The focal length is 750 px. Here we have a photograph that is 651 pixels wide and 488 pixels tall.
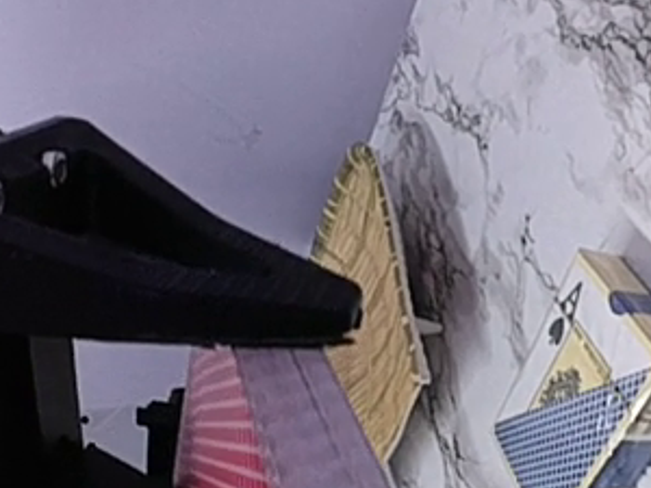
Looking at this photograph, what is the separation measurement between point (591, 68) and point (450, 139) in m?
0.14

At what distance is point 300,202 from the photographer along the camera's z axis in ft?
2.17

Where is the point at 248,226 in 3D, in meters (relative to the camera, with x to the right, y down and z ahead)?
(-0.069, -0.016, 0.669)

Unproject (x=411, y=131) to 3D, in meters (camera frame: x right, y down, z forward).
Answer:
(0.057, -0.075, 0.494)

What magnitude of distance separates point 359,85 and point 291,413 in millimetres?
527

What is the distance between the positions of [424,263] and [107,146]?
315mm

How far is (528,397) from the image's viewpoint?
0.896ft

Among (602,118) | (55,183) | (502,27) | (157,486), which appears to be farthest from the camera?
(502,27)

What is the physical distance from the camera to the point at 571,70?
0.31 meters

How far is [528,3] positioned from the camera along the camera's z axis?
0.36 metres

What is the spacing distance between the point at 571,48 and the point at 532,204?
2.88 inches

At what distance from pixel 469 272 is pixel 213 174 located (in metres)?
0.31

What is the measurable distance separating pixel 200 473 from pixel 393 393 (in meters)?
0.26

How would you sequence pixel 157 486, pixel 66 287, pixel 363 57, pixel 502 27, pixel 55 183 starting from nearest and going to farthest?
1. pixel 66 287
2. pixel 55 183
3. pixel 157 486
4. pixel 502 27
5. pixel 363 57

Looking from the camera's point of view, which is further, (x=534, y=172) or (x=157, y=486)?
(x=534, y=172)

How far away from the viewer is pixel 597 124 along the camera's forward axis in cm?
28.8

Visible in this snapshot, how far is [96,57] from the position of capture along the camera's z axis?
55.5 centimetres

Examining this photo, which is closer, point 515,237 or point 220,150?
point 515,237

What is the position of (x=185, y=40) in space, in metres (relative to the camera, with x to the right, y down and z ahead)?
(-0.109, -0.157, 0.558)

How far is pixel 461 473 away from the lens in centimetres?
35.6

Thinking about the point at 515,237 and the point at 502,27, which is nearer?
the point at 515,237

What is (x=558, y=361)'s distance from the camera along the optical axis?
25.7 centimetres

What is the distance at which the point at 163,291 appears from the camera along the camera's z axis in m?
0.11
